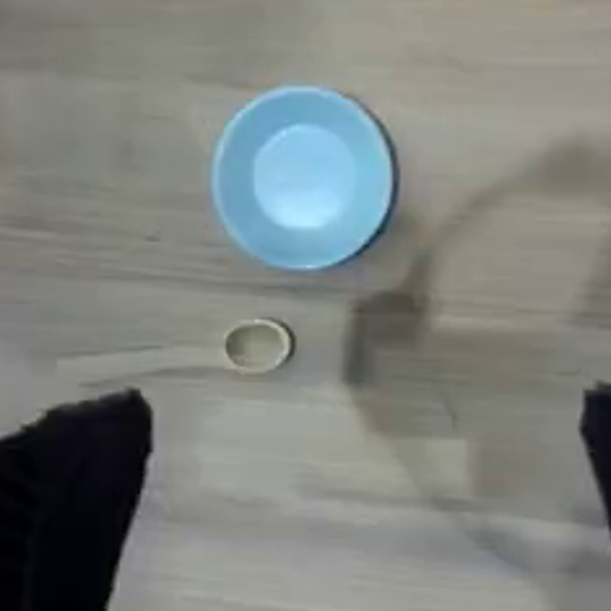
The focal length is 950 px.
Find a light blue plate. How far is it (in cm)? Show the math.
Location: (305, 159)
Opposite edges: (304, 87), (304, 269)
Span in the image = 269 − 87 = 182 px
True span ≈ 7.7 cm
Depth = focal length × true span ÷ span in the image = 950 × 7.7 ÷ 182 = 40.2 cm
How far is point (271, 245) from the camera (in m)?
0.417
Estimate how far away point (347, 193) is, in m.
0.414
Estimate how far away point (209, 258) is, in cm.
43.0
